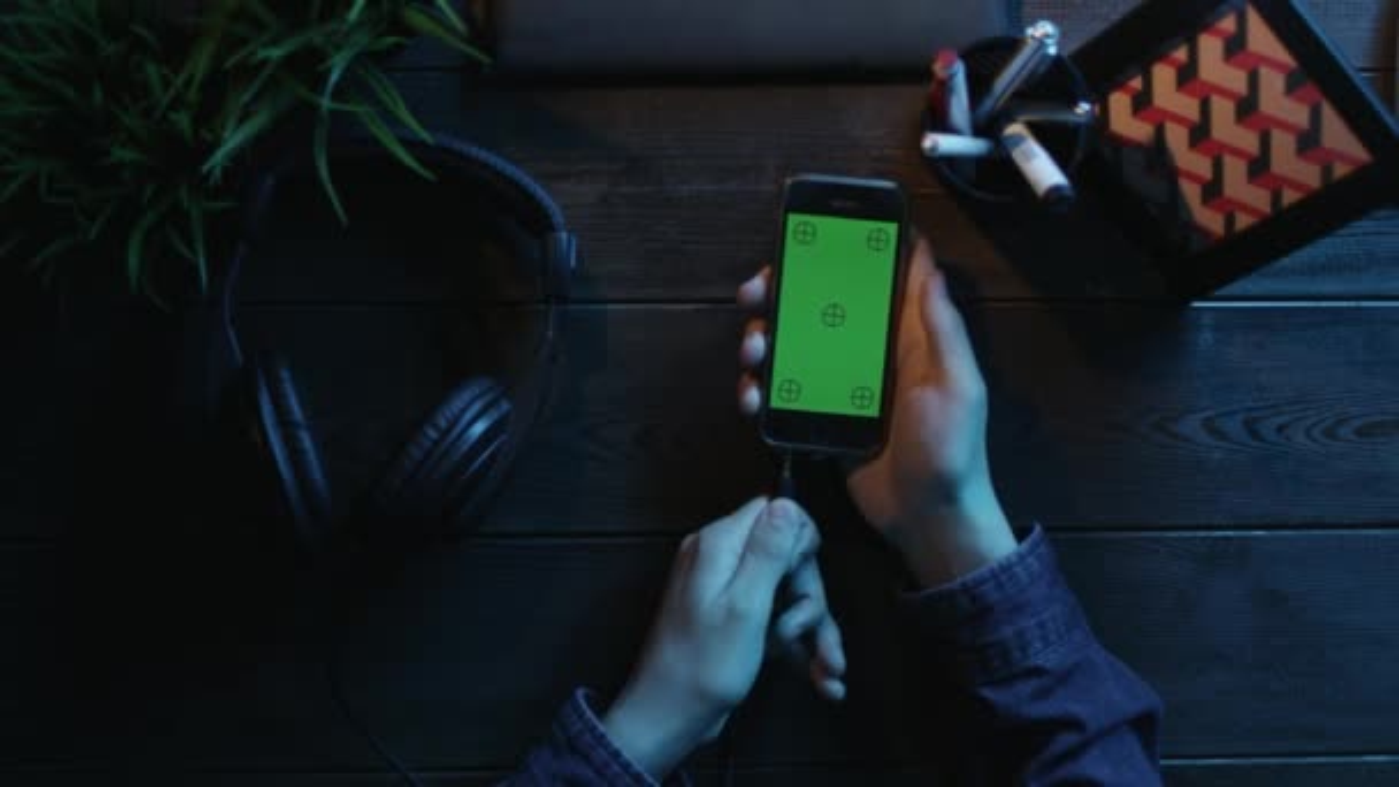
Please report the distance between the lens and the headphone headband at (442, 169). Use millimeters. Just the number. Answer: 742
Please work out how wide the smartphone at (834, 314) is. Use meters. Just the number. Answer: 0.060
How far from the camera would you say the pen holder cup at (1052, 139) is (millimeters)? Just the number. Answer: 731
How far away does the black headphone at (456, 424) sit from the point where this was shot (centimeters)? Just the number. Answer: 68.3
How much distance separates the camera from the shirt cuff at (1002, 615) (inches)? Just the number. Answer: 27.4
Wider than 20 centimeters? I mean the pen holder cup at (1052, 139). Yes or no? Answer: No.
